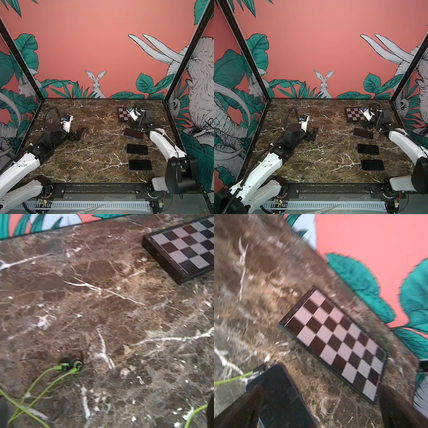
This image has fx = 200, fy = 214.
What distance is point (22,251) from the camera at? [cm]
Point (22,251) sits about 44.8 cm away.
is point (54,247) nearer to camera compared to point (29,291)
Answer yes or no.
no
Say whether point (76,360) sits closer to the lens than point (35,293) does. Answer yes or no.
yes
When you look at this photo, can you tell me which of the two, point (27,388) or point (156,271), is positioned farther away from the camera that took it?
Point (156,271).
